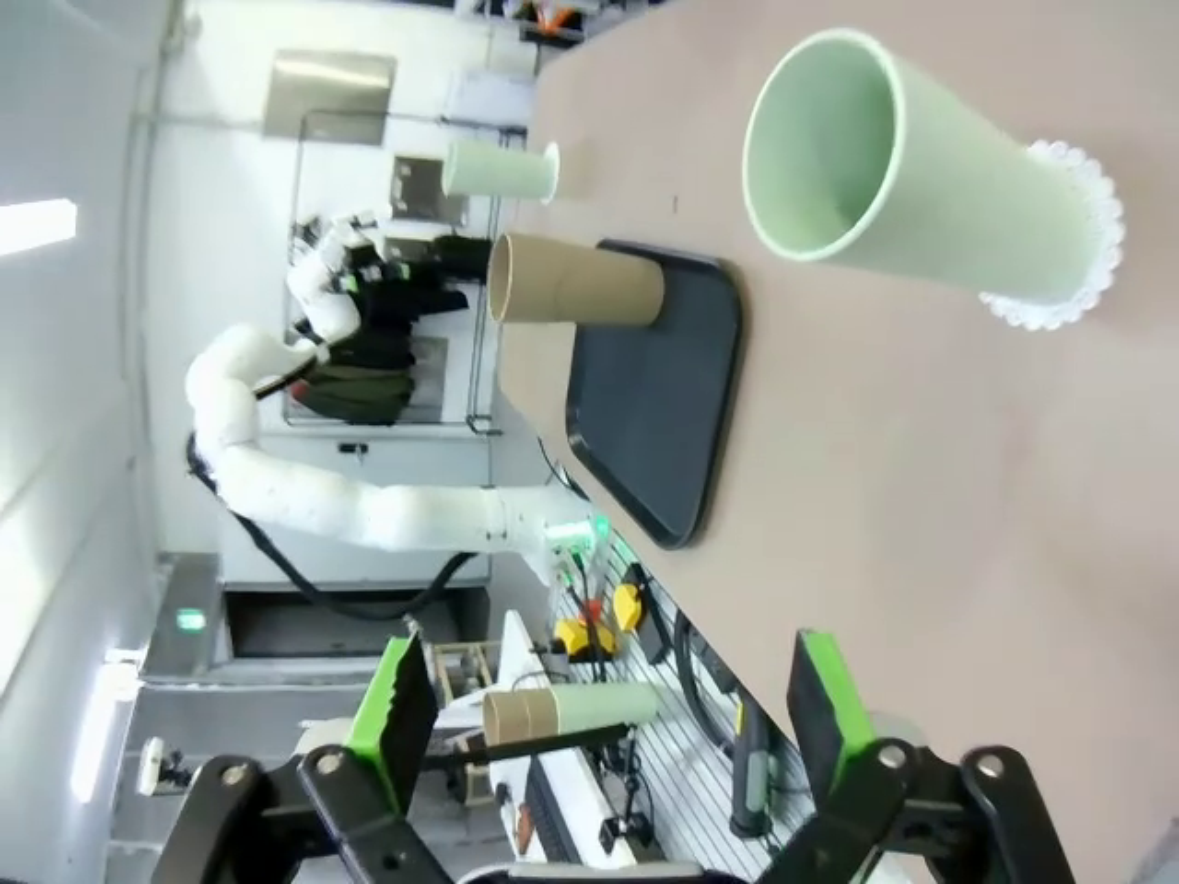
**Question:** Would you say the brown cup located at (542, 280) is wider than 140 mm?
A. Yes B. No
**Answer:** B

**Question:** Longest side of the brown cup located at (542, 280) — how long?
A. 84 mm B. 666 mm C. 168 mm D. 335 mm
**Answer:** C

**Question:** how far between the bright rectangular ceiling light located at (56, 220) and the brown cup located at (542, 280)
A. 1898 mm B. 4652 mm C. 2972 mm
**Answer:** C

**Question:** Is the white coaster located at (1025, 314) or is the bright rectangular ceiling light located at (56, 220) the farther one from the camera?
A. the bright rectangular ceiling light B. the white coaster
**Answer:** A

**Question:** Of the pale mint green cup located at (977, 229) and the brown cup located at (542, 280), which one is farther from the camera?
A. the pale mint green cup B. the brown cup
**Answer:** B

